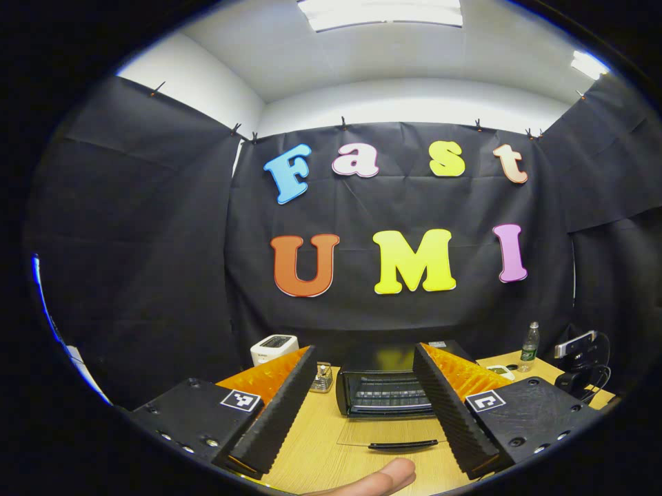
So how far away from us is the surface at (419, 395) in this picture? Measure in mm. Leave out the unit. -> 428
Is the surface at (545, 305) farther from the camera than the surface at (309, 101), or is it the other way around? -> surface at (309, 101)
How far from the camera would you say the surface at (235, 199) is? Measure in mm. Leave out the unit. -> 1052
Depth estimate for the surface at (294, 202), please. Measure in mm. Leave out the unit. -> 1027
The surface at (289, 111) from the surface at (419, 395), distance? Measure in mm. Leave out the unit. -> 2047
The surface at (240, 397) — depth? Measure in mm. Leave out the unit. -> 67
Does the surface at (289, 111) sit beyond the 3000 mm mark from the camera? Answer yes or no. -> No.
